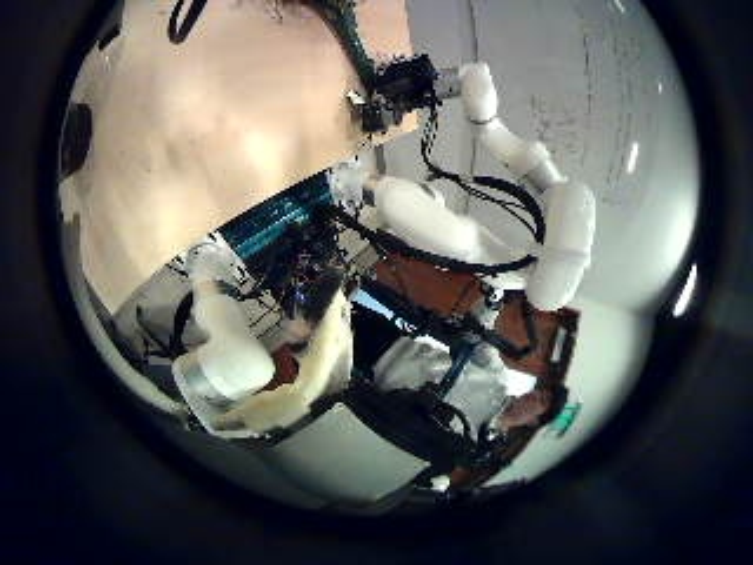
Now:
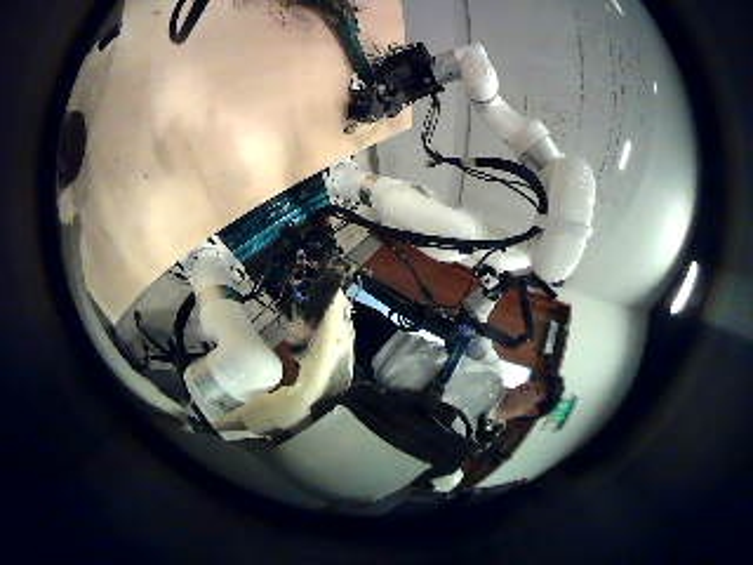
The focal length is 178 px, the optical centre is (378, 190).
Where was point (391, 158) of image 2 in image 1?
[397, 157]
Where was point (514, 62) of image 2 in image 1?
[518, 62]
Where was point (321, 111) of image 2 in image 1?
[322, 112]
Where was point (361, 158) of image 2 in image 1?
[365, 157]
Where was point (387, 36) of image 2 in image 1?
[388, 37]
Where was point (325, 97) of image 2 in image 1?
[327, 98]
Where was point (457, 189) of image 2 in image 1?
[463, 192]
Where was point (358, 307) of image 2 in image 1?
[363, 311]
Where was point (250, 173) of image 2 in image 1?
[252, 171]
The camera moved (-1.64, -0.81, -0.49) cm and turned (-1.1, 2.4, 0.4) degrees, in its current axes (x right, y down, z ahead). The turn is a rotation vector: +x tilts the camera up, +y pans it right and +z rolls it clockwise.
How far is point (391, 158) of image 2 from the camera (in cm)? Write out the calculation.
In image 1: (397, 157)
Lens distortion: small
With the camera's turn undone = (397, 157) rotated by (1.1, -2.4, -0.4) degrees = (389, 153)
Parallax in y = 153 - 158 = -5 px, too small to triangulate
Depth ~ 148.6 cm
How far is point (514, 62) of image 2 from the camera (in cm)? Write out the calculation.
In image 1: (518, 62)
Lens distortion: too large to triangulate
Depth ~ 64.8 cm
